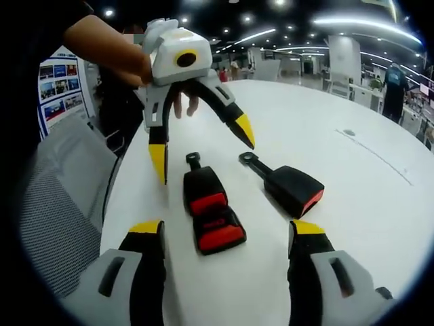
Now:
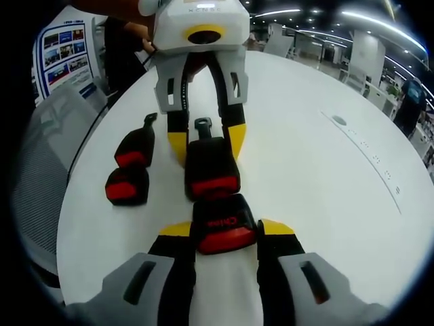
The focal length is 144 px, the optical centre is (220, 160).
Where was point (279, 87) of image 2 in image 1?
[290, 114]
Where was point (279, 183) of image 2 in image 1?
[332, 191]
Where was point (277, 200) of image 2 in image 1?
[336, 203]
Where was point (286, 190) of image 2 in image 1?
[338, 194]
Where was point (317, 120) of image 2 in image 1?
[331, 137]
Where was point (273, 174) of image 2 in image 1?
[326, 186]
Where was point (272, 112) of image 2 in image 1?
[299, 138]
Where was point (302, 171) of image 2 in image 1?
[341, 179]
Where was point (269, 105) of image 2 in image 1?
[293, 132]
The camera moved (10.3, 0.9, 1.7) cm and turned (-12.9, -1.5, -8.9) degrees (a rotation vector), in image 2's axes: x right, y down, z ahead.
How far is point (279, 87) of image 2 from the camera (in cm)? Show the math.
In image 1: (290, 114)
Lens distortion: too large to triangulate
Depth ~ 37.1 cm
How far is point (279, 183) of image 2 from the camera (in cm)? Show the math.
In image 1: (332, 191)
Lens distortion: too large to triangulate
Depth ~ 15.8 cm
